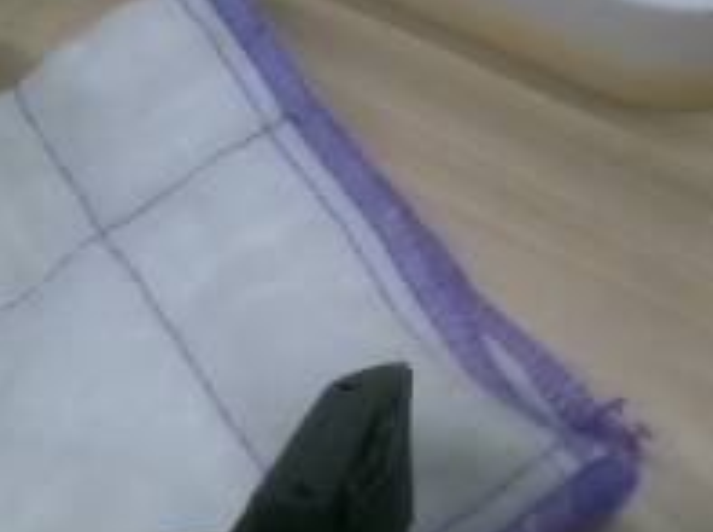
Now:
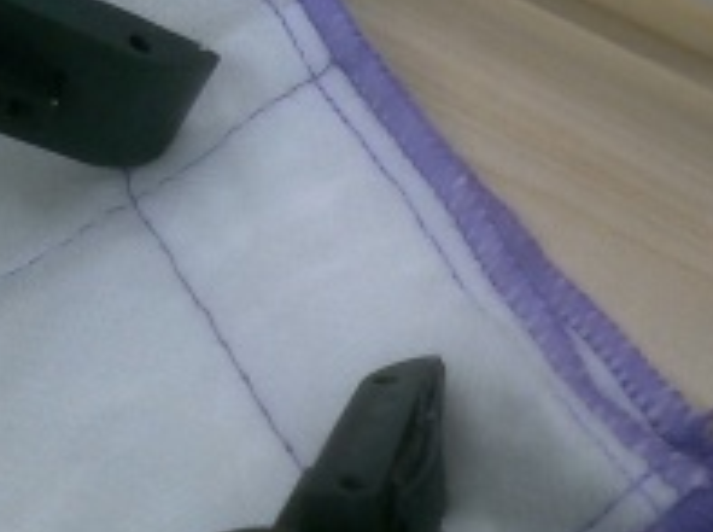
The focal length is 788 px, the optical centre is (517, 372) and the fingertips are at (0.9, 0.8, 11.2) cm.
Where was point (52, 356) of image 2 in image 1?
[48, 367]
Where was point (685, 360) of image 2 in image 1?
[592, 356]
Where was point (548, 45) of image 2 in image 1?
[472, 91]
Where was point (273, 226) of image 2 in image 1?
[230, 256]
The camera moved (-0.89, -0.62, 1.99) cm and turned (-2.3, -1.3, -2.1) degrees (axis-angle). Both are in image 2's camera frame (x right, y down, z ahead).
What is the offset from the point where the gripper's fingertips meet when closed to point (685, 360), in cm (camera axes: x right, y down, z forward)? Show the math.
In image 1: (592, 356)
Lens distortion: small
Without the rotation = (592, 356) rotated by (2.3, 1.3, 2.1) degrees = (611, 327)
Parallax in x = 611 − 685 = -74 px
Pixels from centre = 611 − 517 = 94 px
Depth = (focal length × move right − pixels from centre × move ahead) ÷ parallax = (788 × (-0.89) − 94 × 1.99) ÷ (-74) = (-701.32 − 187.06) ÷ (-74) = -888.38 ÷ (-74) = 12.0 cm
Right of the camera = (x − centre x) × depth ÷ focal length = (685 − 517) × 12.0 ÷ 788 = 2.6 cm
Down from the camera = (y − centre y) × depth ÷ focal length = (360 − 372) × 12.0 ÷ 788 = -0.2 cm
Offset = (right, down, depth) − fingertips = (2.6, -0.2, 12.0) − (0.9, 0.8, 11.2) = (1.7, -1.0, 0.8) cm
Would the fingertips close on that exact spot? maybe
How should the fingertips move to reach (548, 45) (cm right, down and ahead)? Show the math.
In image 1: (472, 91)
Lens distortion: small
Without the rotation = (472, 91) rotated by (2.3, 1.3, 2.1) degrees = (500, 54)
Parallax in x = 500 − 548 = -48 px
Pixels from centre = 500 − 517 = -17 px
Depth = (focal length × move right − pixels from centre × move ahead) ÷ parallax = (788 × (-0.89) − (-17) × 1.99) ÷ (-48) = (-701.32 − (-33.83)) ÷ (-48) = -667.49 ÷ (-48) = 13.9 cm
Right of the camera = (x − centre x) × depth ÷ focal length = (548 − 517) × 13.9 ÷ 788 = 0.5 cm
Down from the camera = (y − centre y) × depth ÷ focal length = (45 − 372) × 13.9 ÷ 788 = -5.8 cm
Offset = (right, down, depth) − fingertips = (0.5, -5.8, 13.9) − (0.9, 0.8, 11.2) = (-0.4, -6.6, 2.7) cm
Would the fingertips close on that exact spot? no
